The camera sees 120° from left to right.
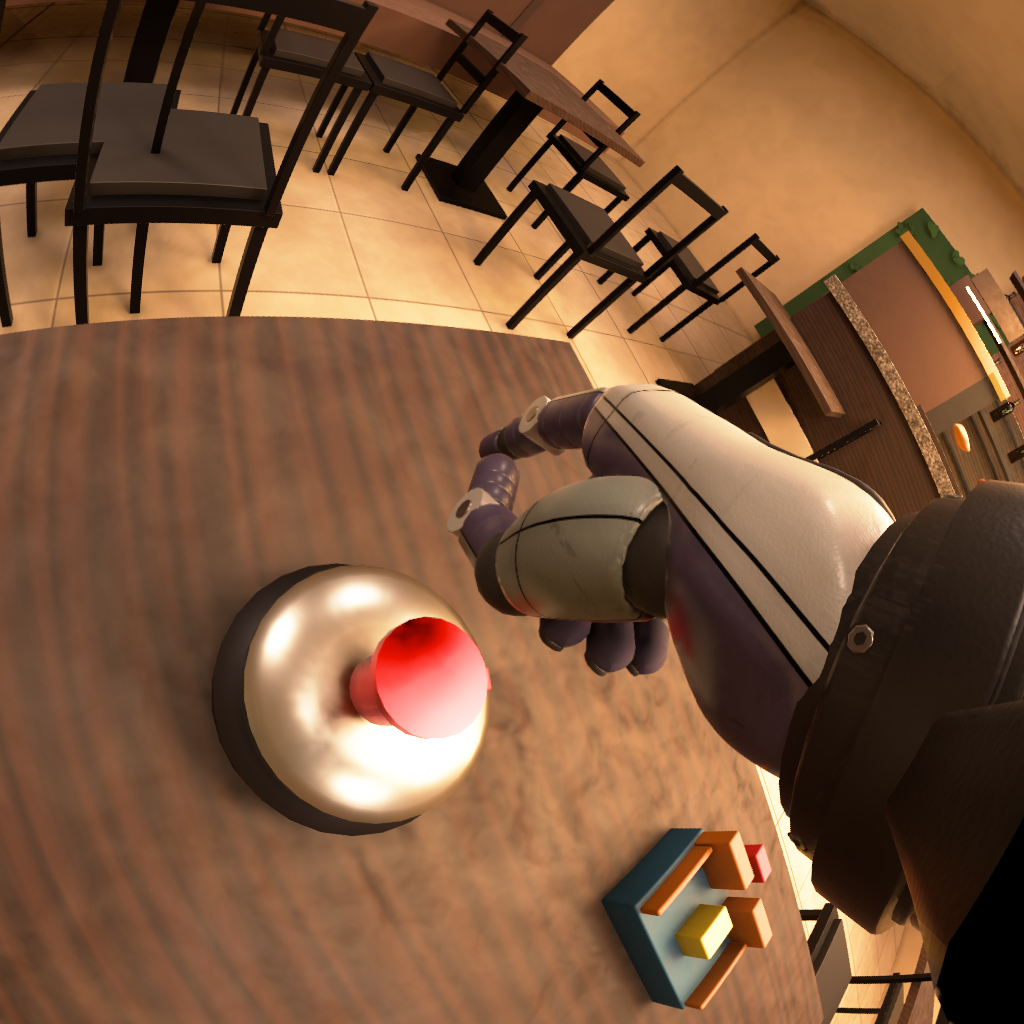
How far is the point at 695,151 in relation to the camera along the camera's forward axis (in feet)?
14.61

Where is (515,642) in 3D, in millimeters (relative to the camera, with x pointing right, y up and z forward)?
(2, -93, 338)

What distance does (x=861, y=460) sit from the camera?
6.833 feet

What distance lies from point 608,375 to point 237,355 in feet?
6.79

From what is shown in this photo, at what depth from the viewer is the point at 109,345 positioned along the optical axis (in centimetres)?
23.2

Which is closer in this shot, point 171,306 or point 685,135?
point 171,306

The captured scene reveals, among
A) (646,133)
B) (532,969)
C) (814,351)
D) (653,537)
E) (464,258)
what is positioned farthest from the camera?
(646,133)

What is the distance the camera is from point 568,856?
284mm

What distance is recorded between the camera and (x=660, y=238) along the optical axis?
2.31m

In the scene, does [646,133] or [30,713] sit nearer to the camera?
[30,713]

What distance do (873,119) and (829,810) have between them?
20.387 ft

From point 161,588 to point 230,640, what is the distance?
6.0 centimetres

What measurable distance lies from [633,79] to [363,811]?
6.46 metres

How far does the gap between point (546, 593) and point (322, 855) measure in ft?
0.74

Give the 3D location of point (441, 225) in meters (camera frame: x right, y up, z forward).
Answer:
(-0.319, 1.294, 1.931)

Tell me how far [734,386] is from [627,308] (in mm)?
851

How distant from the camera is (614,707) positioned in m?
0.37

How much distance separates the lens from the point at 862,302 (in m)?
2.35

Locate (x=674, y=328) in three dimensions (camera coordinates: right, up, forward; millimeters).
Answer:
(994, 1123, 2732)

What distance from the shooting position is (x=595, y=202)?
3516 mm

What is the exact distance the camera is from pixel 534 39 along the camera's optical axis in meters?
2.62

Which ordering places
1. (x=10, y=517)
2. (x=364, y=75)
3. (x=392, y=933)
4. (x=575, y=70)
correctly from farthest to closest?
(x=575, y=70) > (x=364, y=75) > (x=392, y=933) > (x=10, y=517)

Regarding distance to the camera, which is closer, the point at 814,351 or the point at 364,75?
the point at 364,75
